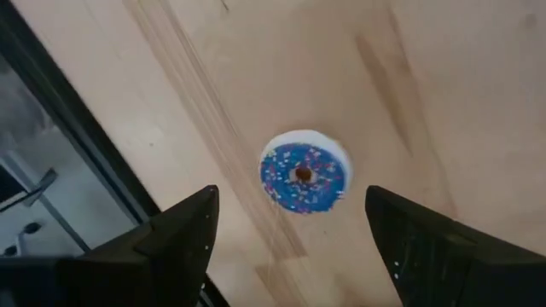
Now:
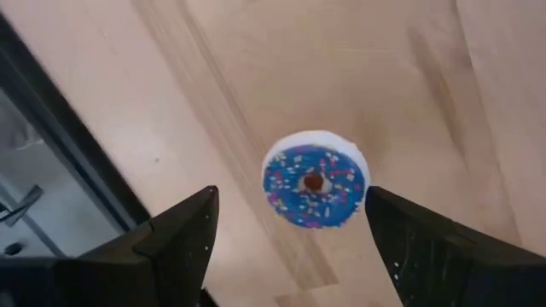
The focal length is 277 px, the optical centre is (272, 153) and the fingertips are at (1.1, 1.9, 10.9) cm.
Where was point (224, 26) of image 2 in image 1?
[206, 34]
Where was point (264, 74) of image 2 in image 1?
[241, 75]
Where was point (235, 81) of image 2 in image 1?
[217, 81]
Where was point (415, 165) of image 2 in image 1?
[370, 153]
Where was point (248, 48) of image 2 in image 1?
[227, 53]
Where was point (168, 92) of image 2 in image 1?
[162, 90]
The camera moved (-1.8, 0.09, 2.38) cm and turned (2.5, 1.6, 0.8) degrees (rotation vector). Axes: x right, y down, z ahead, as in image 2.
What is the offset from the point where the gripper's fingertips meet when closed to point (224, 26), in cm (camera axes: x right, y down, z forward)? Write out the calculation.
In image 1: (206, 34)
Lens distortion: small
Without the rotation = (206, 34) rotated by (-2.5, -1.6, -0.8) degrees = (197, 48)
Parallax in x = 197 − 224 = -27 px
Pixels from centre = 197 − 272 = -75 px
Depth = (focal length × move right − pixels from centre × move ahead) / parallax = (277 × (-1.8) − (-75) × 2.38) / (-27) = (-498.6 − (-178.5)) / (-27) = -320.1 / (-27) = 11.9 cm
Right of the camera = (x − centre x) × depth / focal length = (224 − 272) × 11.9 / 277 = -2.1 cm
Down from the camera = (y − centre y) × depth / focal length = (26 − 153) × 11.9 / 277 = -5.5 cm
Offset = (right, down, depth) − fingertips = (-2.1, -5.5, 11.9) − (1.1, 1.9, 10.9) = (-3.2, -7.4, 1.0) cm
If I closed now, would that point be between the fingertips? no
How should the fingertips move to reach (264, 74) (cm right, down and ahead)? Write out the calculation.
In image 1: (241, 75)
Lens distortion: small
Without the rotation = (241, 75) rotated by (-2.5, -1.6, -0.8) degrees = (233, 88)
Parallax in x = 233 − 264 = -31 px
Pixels from centre = 233 − 272 = -39 px
Depth = (focal length × move right − pixels from centre × move ahead) / parallax = (277 × (-1.8) − (-39) × 2.38) / (-31) = (-498.6 − (-92.82)) / (-31) = -405.78 / (-31) = 13.1 cm
Right of the camera = (x − centre x) × depth / focal length = (264 − 272) × 13.1 / 277 = -0.4 cm
Down from the camera = (y − centre y) × depth / focal length = (74 − 153) × 13.1 / 277 = -3.7 cm
Offset = (right, down, depth) − fingertips = (-0.4, -3.7, 13.1) − (1.1, 1.9, 10.9) = (-1.5, -5.6, 2.2) cm
If I closed now, would that point be between the fingertips? no
